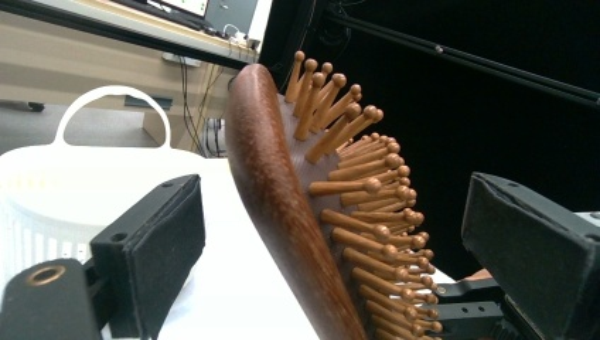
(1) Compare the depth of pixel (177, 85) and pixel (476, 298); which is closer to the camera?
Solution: Pixel (476, 298)
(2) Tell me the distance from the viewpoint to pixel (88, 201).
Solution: 10 inches
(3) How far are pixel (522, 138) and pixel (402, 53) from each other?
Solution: 22 inches
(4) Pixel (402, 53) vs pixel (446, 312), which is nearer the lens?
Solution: Pixel (446, 312)
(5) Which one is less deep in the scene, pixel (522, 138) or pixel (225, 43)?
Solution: Pixel (522, 138)
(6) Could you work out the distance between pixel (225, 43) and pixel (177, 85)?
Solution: 13 inches
